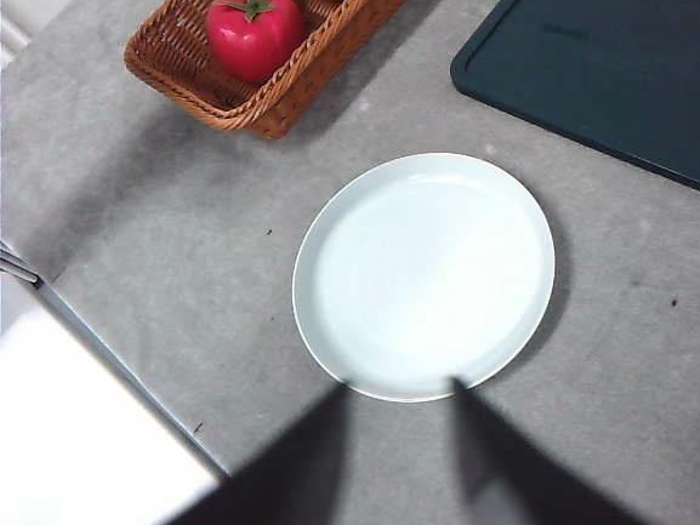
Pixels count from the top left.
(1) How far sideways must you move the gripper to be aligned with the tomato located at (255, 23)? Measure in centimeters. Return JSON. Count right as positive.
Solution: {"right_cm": -11.8}
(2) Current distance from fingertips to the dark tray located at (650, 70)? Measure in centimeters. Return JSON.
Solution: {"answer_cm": 37.1}
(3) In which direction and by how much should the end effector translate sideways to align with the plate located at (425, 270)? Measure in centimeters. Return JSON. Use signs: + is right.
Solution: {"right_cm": 1.9}
